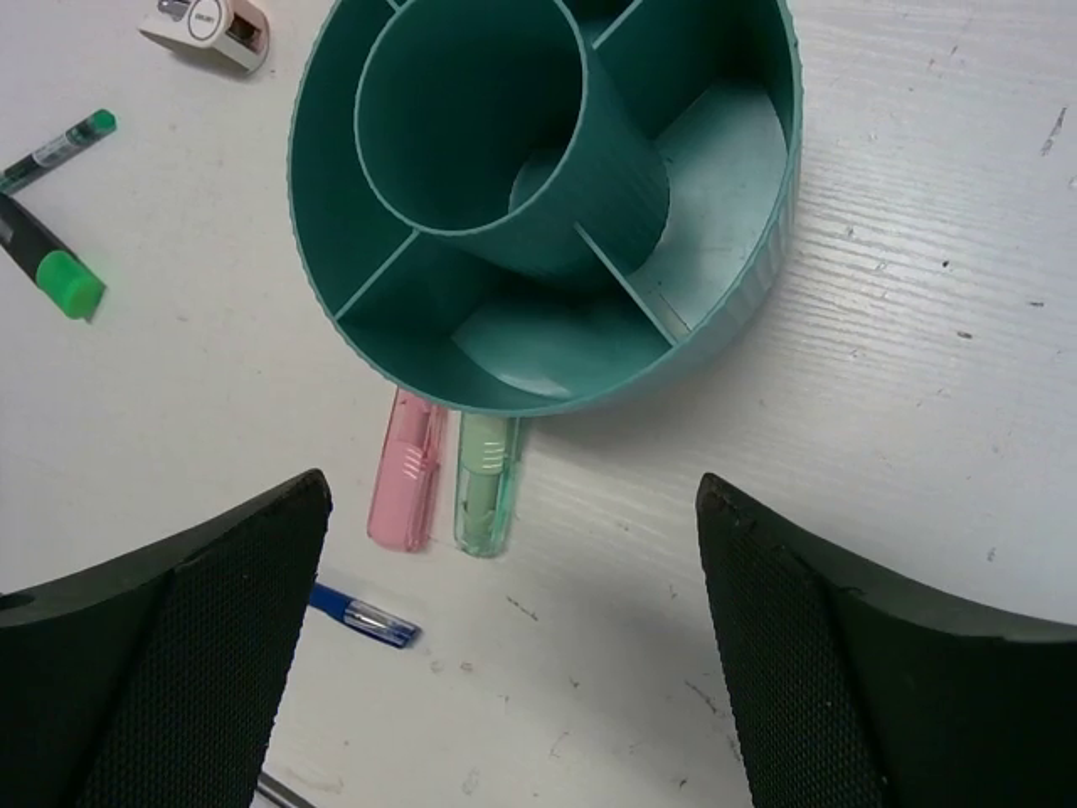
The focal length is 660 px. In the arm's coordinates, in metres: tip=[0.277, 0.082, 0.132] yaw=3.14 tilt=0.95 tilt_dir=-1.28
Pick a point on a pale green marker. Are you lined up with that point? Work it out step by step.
Pale green marker: at (485, 492)
Where the gripper would land if it went straight down: (637, 457)
Error right in the image ≈ -0.063 m
Error up in the image ≈ -0.016 m
Image right, in the arm's axes = (cos(yaw), sin(yaw)) = (cos(3.14), sin(3.14)) = (-1.000, 0.002)
Image up, in the arm's axes = (-sin(yaw), cos(yaw)) = (-0.002, -1.000)
Move = error right × image right + error up × image up = -0.063 × (-1.000, 0.002) + (-0.016) × (-0.002, -1.000) = (0.063, 0.016) m
New position = tip + move = (0.277, 0.082) + (0.063, 0.016) = (0.340, 0.098) m
Distance to move = √(0.063² + 0.016²) = 0.065 m
Lined up (within 0.02 m)? 0.065 ≥ 0.02, so no
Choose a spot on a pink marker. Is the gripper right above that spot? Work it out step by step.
Pink marker: at (408, 489)
Where the gripper would land if it went straight down: (637, 457)
Error right in the image ≈ -0.101 m
Error up in the image ≈ -0.016 m
Image right, in the arm's axes = (cos(yaw), sin(yaw)) = (cos(3.14), sin(3.14)) = (-1.000, 0.002)
Image up, in the arm's axes = (-sin(yaw), cos(yaw)) = (-0.002, -1.000)
Move = error right × image right + error up × image up = -0.101 × (-1.000, 0.002) + (-0.016) × (-0.002, -1.000) = (0.101, 0.016) m
New position = tip + move = (0.277, 0.082) + (0.101, 0.016) = (0.378, 0.098) m
Distance to move = √(0.101² + 0.016²) = 0.102 m
Lined up (within 0.02 m)? 0.102 ≥ 0.02, so no
